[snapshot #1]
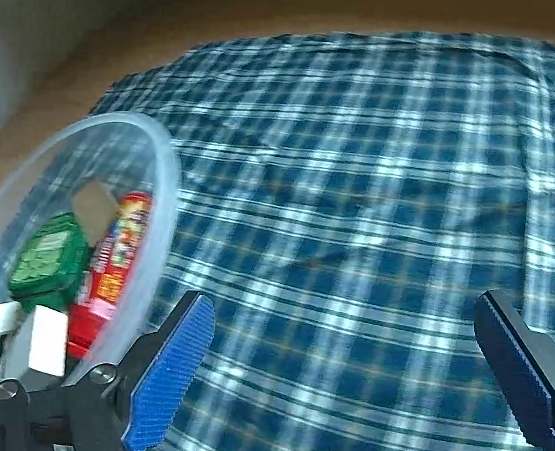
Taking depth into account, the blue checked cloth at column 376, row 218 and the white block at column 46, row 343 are 15.7 centimetres apart.
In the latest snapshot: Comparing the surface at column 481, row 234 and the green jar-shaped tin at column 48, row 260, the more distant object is the green jar-shaped tin at column 48, row 260.
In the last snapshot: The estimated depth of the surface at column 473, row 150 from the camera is 16.7 centimetres.
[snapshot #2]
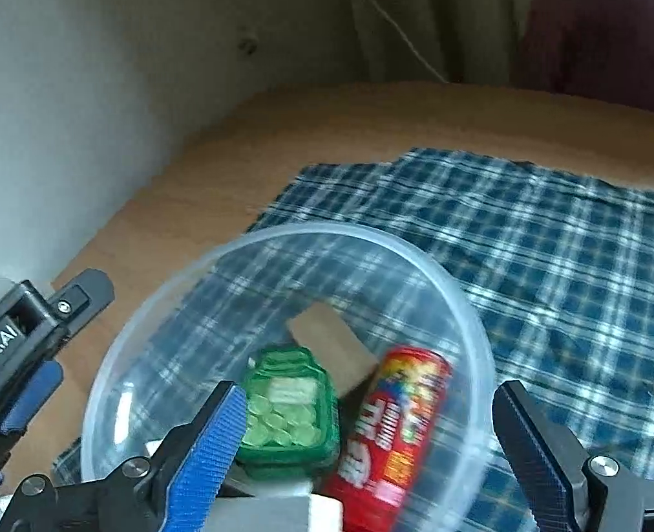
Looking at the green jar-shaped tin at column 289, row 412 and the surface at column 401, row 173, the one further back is the surface at column 401, row 173.
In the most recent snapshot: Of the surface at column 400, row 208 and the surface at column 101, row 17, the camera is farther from the surface at column 101, row 17.
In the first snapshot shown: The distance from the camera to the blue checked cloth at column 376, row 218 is 16.4 centimetres.
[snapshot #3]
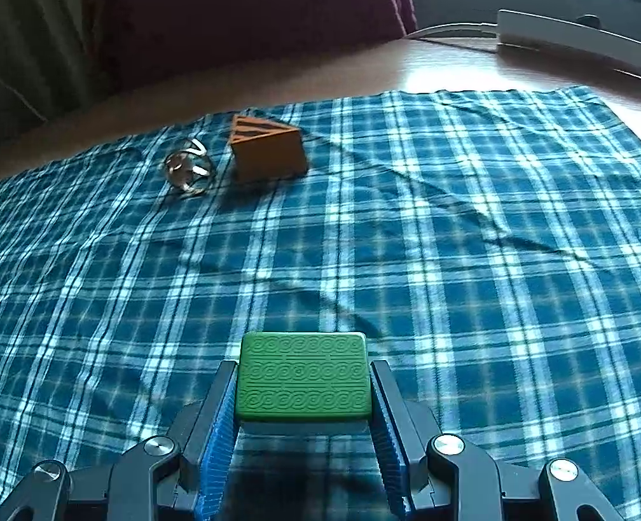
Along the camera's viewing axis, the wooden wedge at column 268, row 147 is 21.2 centimetres out.
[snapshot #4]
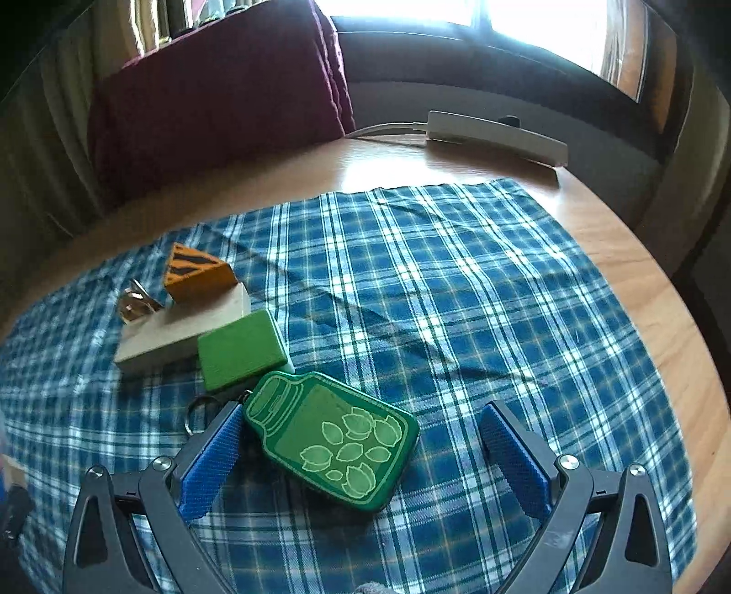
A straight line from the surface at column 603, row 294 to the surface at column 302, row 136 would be 35.5 centimetres long.
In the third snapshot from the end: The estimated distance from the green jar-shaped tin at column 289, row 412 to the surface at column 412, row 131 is 27.9 centimetres.
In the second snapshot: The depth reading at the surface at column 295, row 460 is 13.2 centimetres.
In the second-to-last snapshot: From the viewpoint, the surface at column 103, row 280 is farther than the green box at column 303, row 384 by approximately 9.2 centimetres.
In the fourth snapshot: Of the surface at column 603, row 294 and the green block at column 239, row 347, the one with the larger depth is the surface at column 603, row 294.
